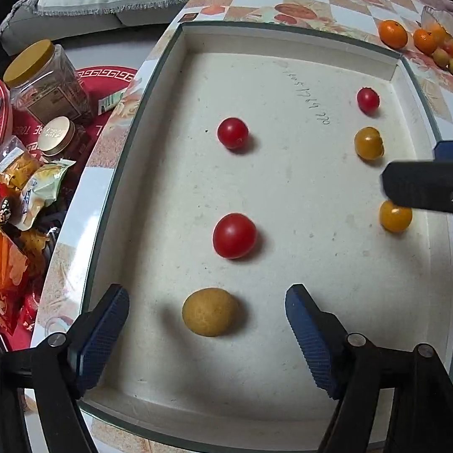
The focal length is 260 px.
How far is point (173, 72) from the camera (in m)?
0.186
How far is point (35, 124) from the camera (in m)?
0.486
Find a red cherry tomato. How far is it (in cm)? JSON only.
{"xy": [235, 234], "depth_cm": 12.7}
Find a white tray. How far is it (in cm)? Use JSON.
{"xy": [240, 393], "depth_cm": 11.8}
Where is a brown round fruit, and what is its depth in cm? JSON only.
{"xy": [209, 310], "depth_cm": 11.3}
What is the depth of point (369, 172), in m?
0.150
